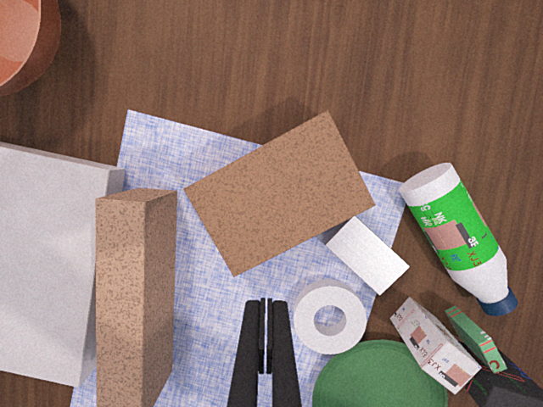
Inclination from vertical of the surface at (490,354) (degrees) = 89
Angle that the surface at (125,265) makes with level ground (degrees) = 0
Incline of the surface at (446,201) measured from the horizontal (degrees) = 3
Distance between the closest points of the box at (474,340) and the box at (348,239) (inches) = 3
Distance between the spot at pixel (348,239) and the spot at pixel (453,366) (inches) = 5
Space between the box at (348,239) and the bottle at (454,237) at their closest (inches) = 1
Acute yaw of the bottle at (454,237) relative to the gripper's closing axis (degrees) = 56
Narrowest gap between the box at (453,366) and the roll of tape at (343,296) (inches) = 1
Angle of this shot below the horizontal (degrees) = 81
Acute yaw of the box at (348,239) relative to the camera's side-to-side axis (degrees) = 43
